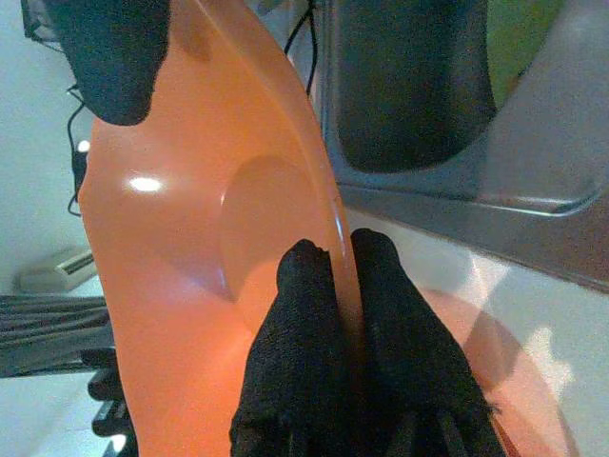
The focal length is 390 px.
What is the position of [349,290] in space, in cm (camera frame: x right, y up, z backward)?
(0.8, -1.1, -7.2)

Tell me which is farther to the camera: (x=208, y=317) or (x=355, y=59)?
(x=355, y=59)

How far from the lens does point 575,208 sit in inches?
4.82

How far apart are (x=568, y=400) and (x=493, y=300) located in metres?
0.045

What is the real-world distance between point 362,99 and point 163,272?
324mm

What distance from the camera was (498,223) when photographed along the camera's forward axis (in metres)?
0.157

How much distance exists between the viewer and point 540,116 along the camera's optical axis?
13.5 centimetres

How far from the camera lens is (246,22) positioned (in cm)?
8.1

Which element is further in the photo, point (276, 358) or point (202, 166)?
point (202, 166)

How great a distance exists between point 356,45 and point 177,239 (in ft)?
1.132

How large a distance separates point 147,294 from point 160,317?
0.015 meters

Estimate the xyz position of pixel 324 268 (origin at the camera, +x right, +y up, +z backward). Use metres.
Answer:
(0.003, -0.008, -0.077)

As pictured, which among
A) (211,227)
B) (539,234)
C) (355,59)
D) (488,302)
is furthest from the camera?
(355,59)

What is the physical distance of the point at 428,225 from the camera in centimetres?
21.4

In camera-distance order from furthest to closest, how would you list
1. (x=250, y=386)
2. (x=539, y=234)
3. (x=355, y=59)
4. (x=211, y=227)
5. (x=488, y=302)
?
(x=355, y=59) > (x=211, y=227) > (x=488, y=302) > (x=539, y=234) > (x=250, y=386)

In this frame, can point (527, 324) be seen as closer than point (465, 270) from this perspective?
Yes

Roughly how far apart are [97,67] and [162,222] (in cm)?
13.3

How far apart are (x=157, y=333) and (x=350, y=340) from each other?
0.185 metres

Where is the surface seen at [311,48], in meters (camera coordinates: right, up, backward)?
(0.003, 0.247, -0.513)

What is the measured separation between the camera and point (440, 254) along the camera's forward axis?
0.206 meters

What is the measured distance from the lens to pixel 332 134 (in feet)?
1.487

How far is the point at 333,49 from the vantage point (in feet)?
1.482

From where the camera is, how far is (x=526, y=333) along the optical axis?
14.7cm
